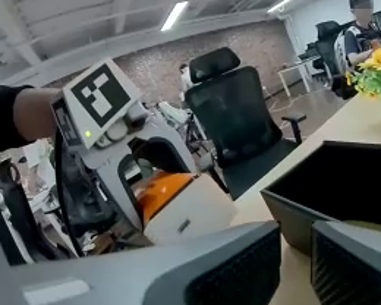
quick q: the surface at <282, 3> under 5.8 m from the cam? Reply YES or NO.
YES
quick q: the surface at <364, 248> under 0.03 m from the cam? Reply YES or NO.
NO
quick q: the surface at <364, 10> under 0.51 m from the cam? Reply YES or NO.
NO
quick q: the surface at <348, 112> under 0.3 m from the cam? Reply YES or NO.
NO
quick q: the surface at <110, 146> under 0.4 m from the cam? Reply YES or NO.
YES
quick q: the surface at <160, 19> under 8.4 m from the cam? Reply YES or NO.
YES
